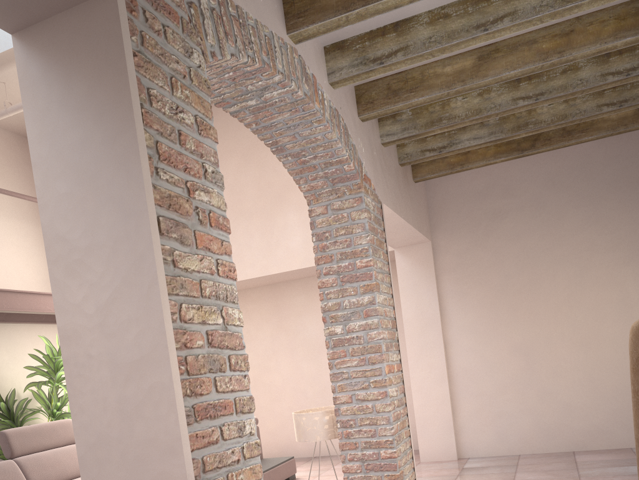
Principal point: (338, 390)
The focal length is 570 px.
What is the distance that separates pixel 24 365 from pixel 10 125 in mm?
2705

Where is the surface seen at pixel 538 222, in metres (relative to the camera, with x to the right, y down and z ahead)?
(1.91, -1.61, 5.41)

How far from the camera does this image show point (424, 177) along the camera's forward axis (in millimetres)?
5110

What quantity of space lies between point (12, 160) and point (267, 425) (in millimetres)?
4273

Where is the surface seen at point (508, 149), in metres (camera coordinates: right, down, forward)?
(1.46, -2.07, 4.84)

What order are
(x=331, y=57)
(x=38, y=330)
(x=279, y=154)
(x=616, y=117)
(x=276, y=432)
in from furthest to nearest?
(x=276, y=432), (x=38, y=330), (x=616, y=117), (x=279, y=154), (x=331, y=57)

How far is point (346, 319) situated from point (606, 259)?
2963 mm

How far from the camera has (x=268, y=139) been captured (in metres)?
3.18

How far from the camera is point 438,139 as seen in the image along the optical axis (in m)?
4.52

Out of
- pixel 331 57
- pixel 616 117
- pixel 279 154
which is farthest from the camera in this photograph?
pixel 616 117

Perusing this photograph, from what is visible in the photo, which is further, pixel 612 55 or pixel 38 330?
pixel 38 330

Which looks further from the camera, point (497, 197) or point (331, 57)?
point (497, 197)

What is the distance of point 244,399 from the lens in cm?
194

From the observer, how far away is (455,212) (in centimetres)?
566

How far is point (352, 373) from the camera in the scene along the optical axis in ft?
12.3

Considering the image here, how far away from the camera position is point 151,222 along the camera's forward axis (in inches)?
61.4

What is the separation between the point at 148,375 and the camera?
1.60 m

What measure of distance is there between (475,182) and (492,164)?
59cm

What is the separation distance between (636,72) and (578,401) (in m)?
2.86

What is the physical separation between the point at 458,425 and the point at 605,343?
1599 mm

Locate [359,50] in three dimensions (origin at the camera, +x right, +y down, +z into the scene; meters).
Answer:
(0.11, -1.84, 3.06)

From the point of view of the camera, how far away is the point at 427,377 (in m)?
5.84

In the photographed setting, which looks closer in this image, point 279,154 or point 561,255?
point 279,154
